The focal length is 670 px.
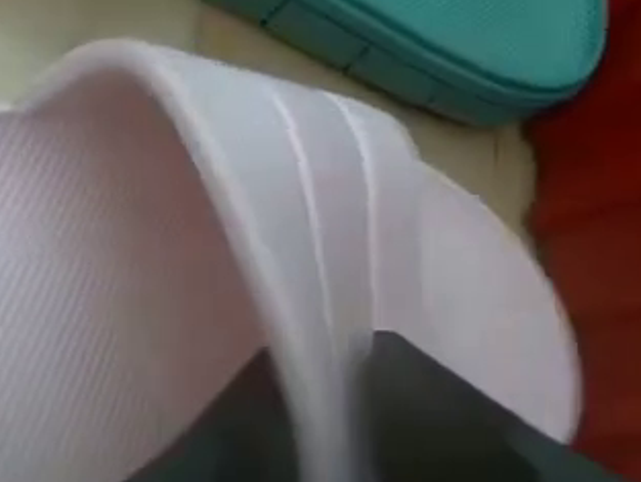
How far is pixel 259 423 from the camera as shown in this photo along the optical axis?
7.2 centimetres

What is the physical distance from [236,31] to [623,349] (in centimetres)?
12.7

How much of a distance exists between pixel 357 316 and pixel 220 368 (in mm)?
33

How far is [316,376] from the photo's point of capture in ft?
0.31

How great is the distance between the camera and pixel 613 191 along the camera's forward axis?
18.5 cm

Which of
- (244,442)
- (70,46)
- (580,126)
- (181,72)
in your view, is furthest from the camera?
(580,126)

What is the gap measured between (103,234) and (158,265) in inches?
0.51

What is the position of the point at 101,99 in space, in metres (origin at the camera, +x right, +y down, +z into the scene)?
(-0.042, -0.027, 0.124)

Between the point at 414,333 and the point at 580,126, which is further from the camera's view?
the point at 580,126

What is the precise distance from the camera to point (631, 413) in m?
0.16

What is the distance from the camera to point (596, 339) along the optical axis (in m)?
0.18

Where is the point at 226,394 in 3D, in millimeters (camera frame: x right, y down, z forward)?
(-12, 19, 80)

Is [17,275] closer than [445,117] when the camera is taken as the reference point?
Yes

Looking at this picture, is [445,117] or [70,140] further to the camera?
[445,117]

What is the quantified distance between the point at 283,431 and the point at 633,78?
0.527 ft

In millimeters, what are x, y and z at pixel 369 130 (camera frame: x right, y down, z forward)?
(9, -21, 128)

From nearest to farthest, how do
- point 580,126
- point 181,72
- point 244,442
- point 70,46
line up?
point 244,442 → point 181,72 → point 70,46 → point 580,126

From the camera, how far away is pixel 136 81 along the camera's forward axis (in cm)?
11.2

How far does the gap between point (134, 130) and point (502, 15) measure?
10.5 cm

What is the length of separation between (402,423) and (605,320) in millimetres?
113

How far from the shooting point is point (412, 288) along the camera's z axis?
0.13m

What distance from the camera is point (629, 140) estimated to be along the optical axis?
7.30 inches

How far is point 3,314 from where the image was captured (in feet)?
0.39
